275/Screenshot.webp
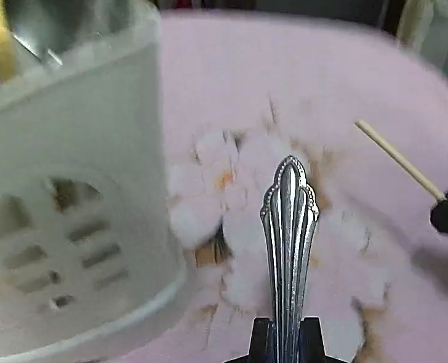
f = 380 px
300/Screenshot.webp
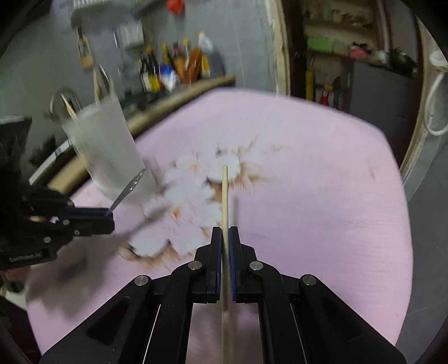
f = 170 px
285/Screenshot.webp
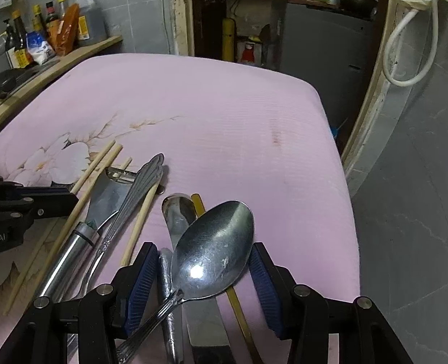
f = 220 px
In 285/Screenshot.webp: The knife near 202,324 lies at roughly 0.094 m from the camera.
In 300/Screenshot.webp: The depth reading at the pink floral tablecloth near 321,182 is 0.169 m.
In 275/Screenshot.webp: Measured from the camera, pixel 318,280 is 0.196 m away.
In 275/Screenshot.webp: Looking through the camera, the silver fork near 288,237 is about 0.149 m away.
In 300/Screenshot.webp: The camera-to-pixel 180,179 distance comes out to 0.212 m.
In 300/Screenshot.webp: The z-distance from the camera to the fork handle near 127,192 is 0.157 m.
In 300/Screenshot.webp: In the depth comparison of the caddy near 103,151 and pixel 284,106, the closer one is the caddy near 103,151.
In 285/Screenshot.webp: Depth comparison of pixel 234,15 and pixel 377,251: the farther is pixel 234,15.
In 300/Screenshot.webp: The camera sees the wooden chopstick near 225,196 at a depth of 0.148 m.
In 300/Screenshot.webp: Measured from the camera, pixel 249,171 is 0.202 m away.
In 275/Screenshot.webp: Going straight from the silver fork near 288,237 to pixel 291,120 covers 0.174 m.
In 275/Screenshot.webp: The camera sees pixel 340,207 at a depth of 0.239 m.
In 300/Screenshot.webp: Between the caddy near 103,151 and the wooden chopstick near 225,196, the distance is 0.141 m.
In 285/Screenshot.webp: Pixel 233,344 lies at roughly 0.089 m from the camera.
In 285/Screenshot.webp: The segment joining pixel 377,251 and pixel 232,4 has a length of 1.955 m.
